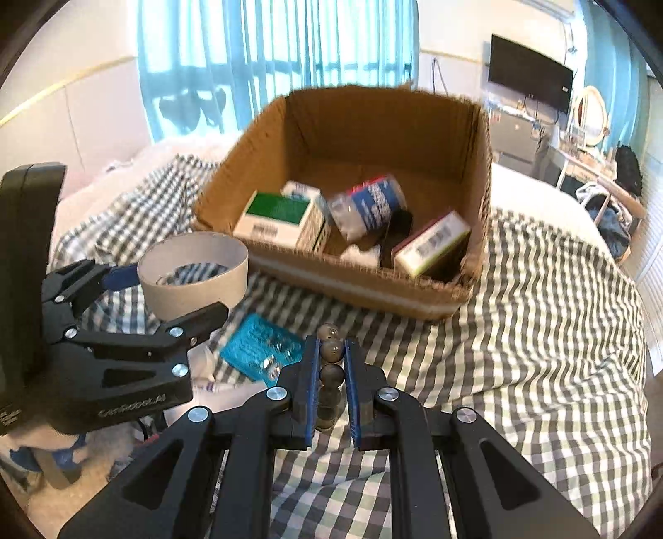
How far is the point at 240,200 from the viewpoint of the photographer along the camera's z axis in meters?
0.29

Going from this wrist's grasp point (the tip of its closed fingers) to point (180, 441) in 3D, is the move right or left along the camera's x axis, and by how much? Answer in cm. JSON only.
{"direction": "left", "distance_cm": 4.2}

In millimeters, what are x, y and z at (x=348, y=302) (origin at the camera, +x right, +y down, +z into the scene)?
(19, 26, 276)

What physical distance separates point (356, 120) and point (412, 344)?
28.1 cm

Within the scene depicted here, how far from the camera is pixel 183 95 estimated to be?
0.80m

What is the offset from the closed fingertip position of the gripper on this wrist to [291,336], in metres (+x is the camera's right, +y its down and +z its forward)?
(-0.044, 0.025, 0.137)

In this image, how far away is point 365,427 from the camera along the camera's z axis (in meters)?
0.07

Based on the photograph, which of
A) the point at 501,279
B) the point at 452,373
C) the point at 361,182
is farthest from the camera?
the point at 361,182

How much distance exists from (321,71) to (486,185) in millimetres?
2220

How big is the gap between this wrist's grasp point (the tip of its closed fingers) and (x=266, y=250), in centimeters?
11.6

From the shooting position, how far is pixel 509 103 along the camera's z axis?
46.93 inches

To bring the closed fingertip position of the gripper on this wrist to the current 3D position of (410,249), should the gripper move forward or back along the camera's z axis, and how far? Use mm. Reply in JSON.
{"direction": "forward", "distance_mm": 74}

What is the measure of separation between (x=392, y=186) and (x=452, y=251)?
0.390 ft

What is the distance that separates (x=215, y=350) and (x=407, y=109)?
358mm

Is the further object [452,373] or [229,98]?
[229,98]

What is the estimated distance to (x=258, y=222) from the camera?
283 millimetres

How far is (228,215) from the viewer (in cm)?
27.8

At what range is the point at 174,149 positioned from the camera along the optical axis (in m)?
0.52

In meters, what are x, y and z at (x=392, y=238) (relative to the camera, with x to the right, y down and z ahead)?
(0.067, -0.044, 0.277)

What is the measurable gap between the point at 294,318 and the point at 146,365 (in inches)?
7.71

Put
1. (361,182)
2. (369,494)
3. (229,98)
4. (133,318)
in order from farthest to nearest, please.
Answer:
(229,98), (361,182), (133,318), (369,494)

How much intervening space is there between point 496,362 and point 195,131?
1363 mm

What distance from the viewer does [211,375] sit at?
23.5 cm

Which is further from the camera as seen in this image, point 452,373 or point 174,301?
point 452,373

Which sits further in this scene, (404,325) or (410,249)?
(404,325)

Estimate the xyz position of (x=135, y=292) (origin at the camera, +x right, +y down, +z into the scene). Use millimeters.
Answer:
(-239, 18, 245)

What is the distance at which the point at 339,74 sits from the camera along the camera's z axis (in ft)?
5.33
